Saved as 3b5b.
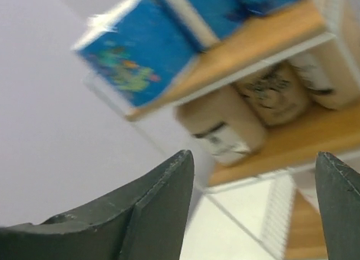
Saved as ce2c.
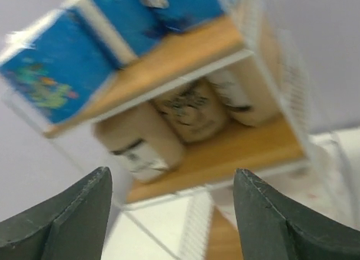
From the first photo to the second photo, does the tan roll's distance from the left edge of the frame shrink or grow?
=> Shrink
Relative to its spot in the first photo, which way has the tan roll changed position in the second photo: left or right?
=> Left
